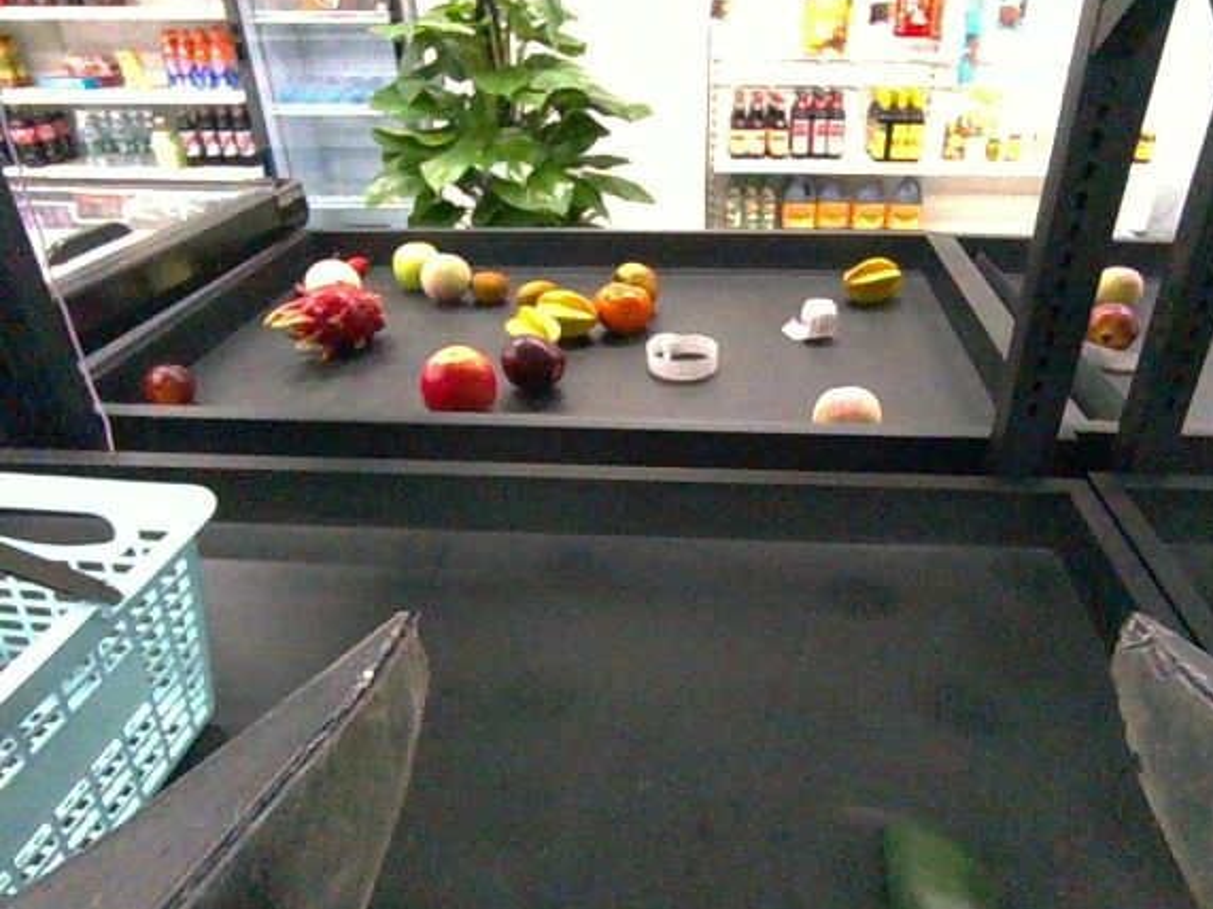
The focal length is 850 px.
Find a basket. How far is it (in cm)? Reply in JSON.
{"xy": [96, 667], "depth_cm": 49.4}
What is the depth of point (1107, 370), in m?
1.120
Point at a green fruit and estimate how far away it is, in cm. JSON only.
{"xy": [940, 890], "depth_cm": 48.6}
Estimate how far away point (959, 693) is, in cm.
66.0
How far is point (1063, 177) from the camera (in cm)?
68.7
